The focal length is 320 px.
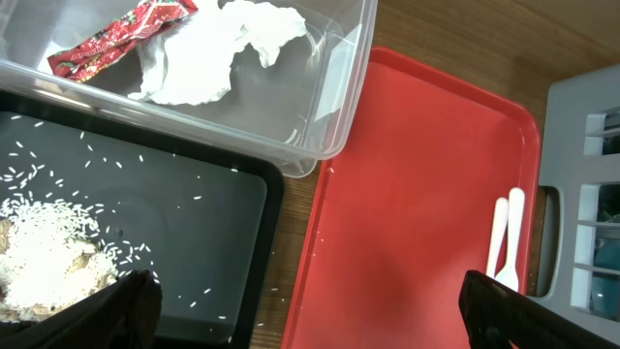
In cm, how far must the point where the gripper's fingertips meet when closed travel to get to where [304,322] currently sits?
25.5

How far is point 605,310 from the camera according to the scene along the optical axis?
34.6 centimetres

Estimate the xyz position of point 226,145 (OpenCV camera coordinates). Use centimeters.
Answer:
(-7.7, -2.7, 28.6)

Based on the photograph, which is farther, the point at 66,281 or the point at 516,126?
the point at 516,126

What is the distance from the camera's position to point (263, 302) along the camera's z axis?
1.025 ft

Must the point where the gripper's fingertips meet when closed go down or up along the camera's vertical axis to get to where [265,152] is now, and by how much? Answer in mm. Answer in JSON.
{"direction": "up", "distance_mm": 54}

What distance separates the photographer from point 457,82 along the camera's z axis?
39.7 cm

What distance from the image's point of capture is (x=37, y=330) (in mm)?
60

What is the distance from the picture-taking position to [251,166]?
1.029 feet

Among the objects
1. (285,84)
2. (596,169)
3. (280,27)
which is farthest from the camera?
(596,169)

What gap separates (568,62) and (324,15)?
1.341 feet

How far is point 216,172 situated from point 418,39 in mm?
302

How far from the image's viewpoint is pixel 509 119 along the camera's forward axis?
43.1 cm

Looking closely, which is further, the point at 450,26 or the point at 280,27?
the point at 450,26

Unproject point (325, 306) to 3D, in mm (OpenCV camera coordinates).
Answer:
(15, 138, 330)

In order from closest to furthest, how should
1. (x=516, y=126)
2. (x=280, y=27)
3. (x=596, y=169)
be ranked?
(x=280, y=27) → (x=596, y=169) → (x=516, y=126)

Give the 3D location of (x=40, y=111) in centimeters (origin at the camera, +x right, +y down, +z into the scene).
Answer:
(-23.2, -5.5, 26.7)

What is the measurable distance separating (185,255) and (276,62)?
0.715 feet

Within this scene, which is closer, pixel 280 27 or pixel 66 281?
pixel 66 281

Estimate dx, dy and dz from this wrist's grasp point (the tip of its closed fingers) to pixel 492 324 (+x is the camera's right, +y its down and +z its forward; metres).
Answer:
(0.047, 0.004, -0.016)

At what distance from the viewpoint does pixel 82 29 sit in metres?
0.29

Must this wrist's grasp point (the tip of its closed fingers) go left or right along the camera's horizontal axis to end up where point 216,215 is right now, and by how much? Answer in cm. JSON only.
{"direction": "left", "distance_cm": 9.1}

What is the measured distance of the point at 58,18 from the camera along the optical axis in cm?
28.6

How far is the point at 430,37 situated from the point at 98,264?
450mm

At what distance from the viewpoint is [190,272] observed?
0.967 feet

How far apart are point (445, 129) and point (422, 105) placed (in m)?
0.04

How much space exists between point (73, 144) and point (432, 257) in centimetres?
39.0
